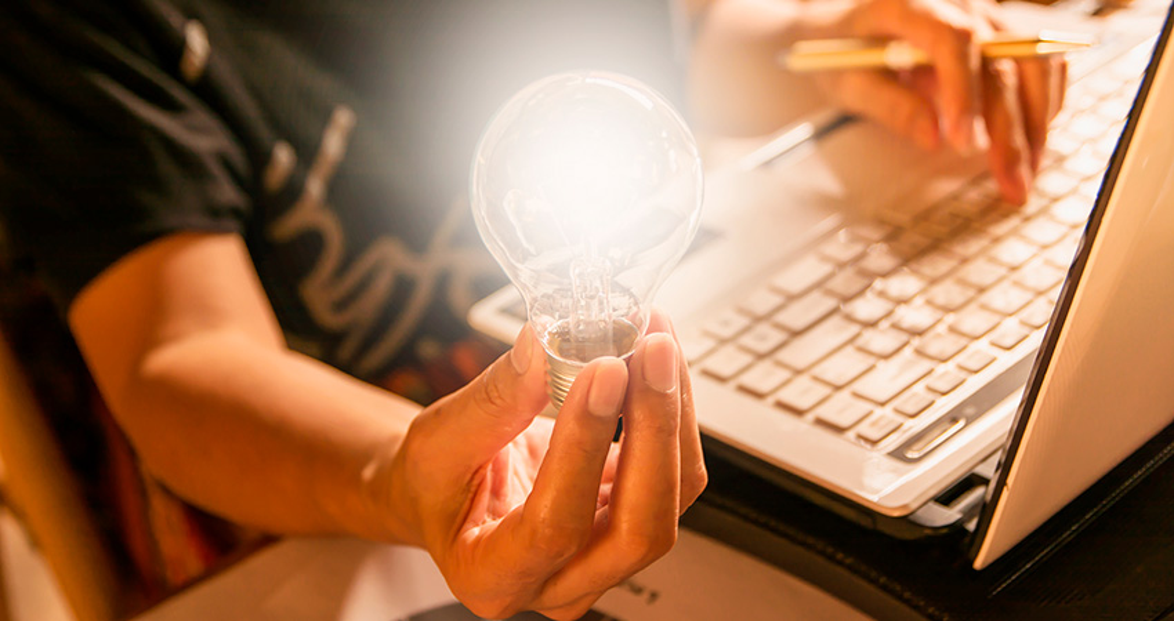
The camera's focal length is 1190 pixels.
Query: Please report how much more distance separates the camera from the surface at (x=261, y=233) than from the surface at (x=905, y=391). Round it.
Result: about 7 inches
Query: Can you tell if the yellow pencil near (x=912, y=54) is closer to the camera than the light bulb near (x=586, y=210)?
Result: no
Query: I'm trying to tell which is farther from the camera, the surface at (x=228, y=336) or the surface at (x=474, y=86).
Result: the surface at (x=474, y=86)
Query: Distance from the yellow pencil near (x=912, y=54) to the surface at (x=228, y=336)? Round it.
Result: about 12 inches
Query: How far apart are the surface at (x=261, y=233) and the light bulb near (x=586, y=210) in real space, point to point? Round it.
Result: about 11 inches
